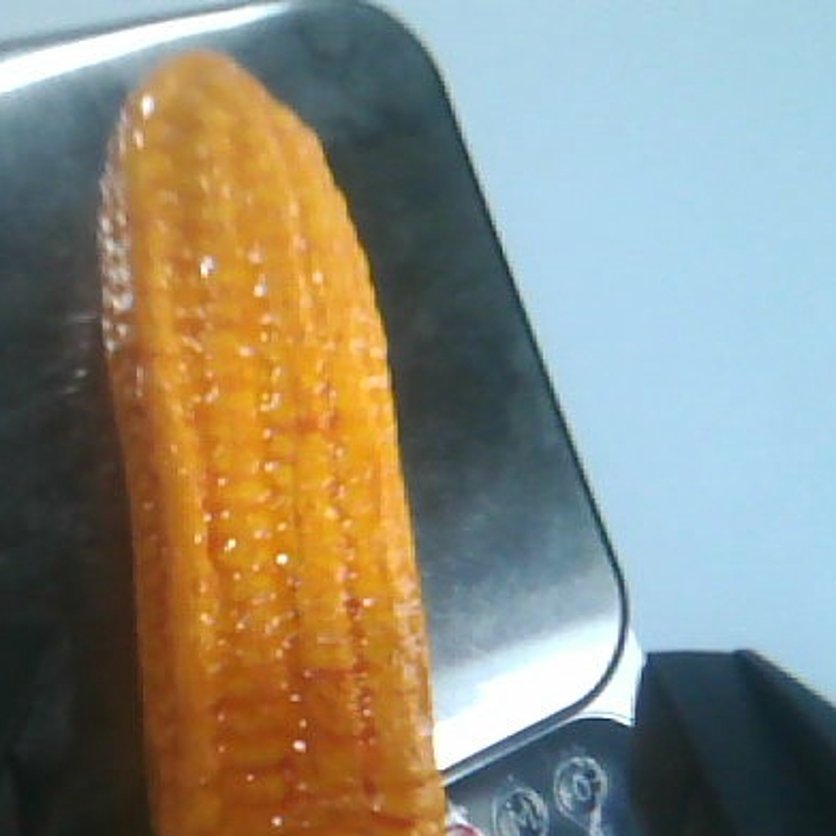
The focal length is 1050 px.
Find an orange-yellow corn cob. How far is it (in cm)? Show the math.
Position in the image: (287, 700)
Opposite edges: (135, 539), (407, 510)
Apparent size = √((407 − 135)² + (539 − 510)²) = 274 px
Real size ≈ 3.8 cm
Distance = focal length × real size ÷ apparent size = 1050 × 3.8 ÷ 274 = 14.6 cm
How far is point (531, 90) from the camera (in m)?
0.257
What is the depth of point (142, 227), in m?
0.146
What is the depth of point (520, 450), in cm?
19.8
